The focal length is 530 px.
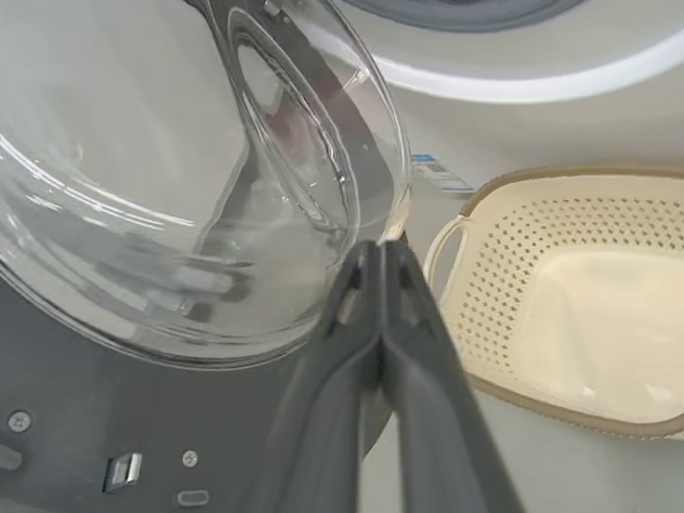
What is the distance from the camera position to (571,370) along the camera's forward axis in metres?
0.520

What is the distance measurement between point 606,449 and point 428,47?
1.266 feet

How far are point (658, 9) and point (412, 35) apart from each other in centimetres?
19.7

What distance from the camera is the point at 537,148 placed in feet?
1.674

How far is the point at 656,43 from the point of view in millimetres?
332

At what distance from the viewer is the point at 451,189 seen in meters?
0.712

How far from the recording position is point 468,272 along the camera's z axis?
0.565 meters

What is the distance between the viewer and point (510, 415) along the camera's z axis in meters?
0.551

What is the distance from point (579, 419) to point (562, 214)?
227 mm

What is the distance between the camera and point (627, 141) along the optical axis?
1.426ft

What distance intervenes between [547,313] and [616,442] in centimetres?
14.0

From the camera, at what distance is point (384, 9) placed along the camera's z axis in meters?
0.422

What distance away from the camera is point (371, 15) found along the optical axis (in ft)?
1.458

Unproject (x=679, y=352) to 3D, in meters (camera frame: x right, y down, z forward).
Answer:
(0.290, 0.083, 0.459)

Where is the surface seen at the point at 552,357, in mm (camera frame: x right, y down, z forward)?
(209, 100, 538)

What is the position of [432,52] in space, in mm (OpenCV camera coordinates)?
(79, -179, 453)
